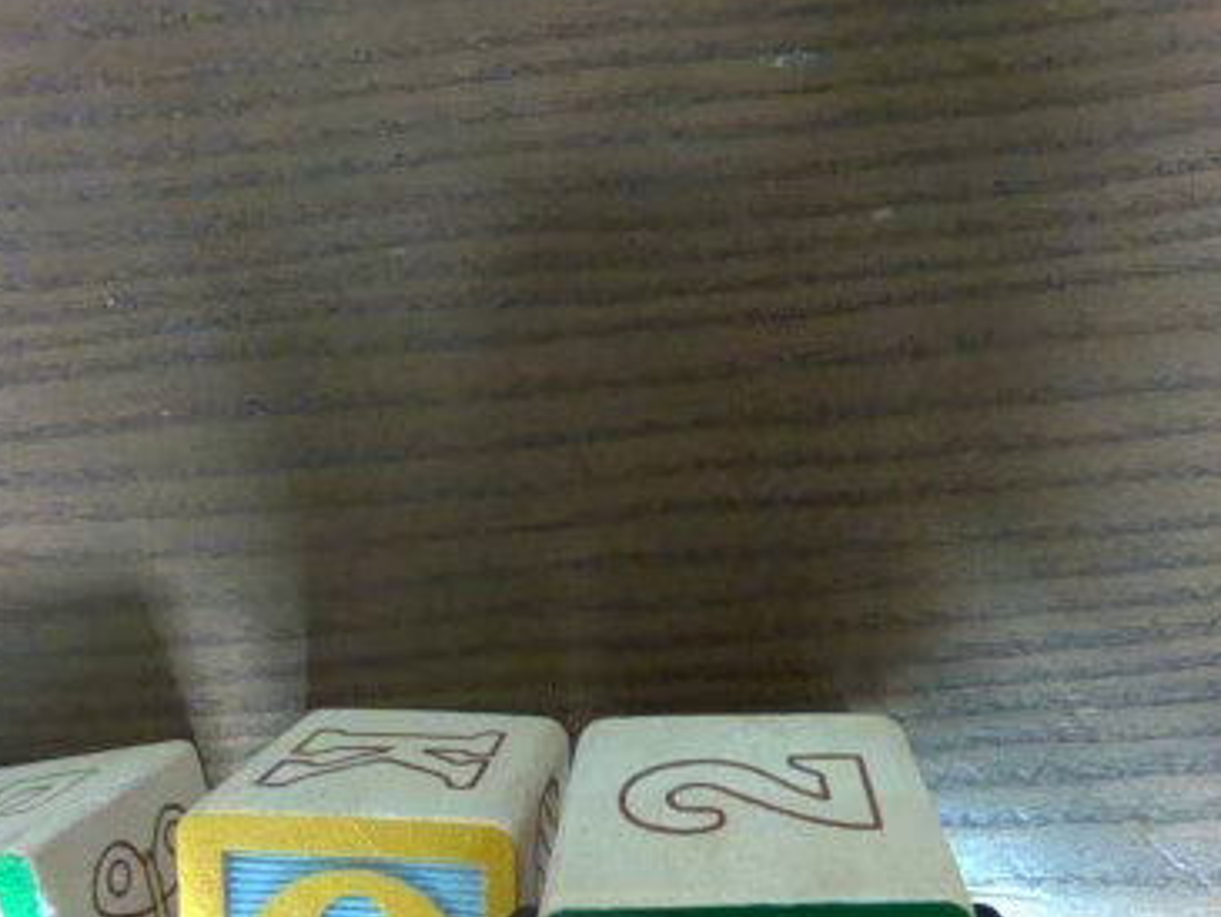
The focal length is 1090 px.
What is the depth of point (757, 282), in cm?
11.3
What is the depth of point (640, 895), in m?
0.074
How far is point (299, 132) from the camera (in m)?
0.110
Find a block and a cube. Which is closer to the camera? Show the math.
Block: pixel (750, 905), depth ≈ 7.3 cm
Cube: pixel (366, 841), depth ≈ 9.4 cm
Comparison: 7.3 < 9.4
Closer: block
